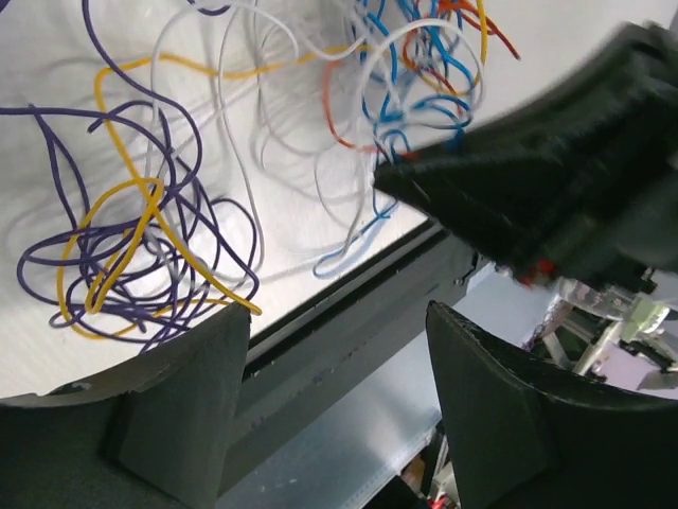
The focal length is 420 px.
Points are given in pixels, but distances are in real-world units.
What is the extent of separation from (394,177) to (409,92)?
0.091 metres

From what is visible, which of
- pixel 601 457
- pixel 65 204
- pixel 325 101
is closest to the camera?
pixel 601 457

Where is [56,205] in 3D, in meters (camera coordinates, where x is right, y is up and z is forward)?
(-0.112, 0.025, 0.166)

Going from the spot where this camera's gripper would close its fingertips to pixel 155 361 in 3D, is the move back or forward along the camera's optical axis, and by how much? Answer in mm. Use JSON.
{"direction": "back", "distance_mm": 59}

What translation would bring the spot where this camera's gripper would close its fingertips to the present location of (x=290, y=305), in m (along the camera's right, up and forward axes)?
(-0.031, -0.012, 0.154)

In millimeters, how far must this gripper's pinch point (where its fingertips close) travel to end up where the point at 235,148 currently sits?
105

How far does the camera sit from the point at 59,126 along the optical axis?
152 mm

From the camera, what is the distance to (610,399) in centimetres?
6.2

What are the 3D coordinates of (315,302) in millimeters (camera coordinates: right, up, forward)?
(-16, -28, 322)

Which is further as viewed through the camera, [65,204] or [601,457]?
[65,204]

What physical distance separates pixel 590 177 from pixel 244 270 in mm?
186

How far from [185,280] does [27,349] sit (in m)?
0.077

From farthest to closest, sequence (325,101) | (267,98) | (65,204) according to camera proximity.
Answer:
(325,101) → (267,98) → (65,204)

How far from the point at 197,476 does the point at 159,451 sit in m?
0.024

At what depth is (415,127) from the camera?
0.286 m

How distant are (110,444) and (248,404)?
0.287 meters

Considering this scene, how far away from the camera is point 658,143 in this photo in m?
0.139

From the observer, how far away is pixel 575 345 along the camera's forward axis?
2791 mm

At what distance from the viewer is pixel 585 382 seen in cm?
7.8

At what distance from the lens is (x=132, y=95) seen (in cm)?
16.3

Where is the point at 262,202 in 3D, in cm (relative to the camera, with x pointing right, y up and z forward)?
(-4.2, 3.6, 23.4)

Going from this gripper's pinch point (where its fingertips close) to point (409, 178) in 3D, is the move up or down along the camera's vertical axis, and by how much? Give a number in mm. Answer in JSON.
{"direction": "up", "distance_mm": 59}

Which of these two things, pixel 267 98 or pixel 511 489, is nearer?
pixel 511 489

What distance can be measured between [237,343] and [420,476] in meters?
0.977

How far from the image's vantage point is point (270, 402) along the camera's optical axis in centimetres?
35.1

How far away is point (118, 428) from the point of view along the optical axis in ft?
0.208

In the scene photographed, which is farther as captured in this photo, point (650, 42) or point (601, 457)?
point (650, 42)
